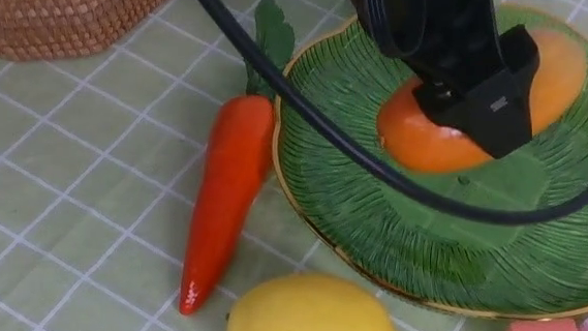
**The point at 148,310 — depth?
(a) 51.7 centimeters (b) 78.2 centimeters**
(a)

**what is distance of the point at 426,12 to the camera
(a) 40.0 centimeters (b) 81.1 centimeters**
(a)

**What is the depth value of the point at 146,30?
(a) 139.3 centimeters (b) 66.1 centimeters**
(b)

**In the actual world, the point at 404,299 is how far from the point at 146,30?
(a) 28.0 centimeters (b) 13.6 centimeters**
(a)

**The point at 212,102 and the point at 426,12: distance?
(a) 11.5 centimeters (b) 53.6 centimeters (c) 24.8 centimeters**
(c)

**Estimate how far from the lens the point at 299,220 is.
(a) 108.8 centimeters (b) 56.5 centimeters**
(b)

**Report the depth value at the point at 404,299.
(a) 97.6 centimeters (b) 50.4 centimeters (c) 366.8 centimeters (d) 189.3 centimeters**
(b)

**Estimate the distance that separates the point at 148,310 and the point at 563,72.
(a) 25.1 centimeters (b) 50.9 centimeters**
(a)

